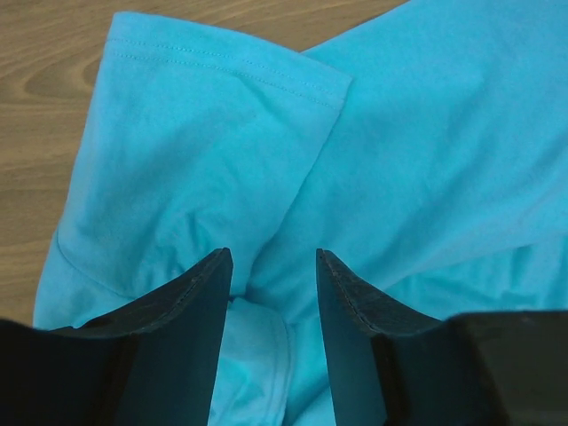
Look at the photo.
Between the point at x=328, y=282 and the point at x=284, y=312, which is further from where the shot was taken?
A: the point at x=328, y=282
B: the point at x=284, y=312
B: the point at x=284, y=312
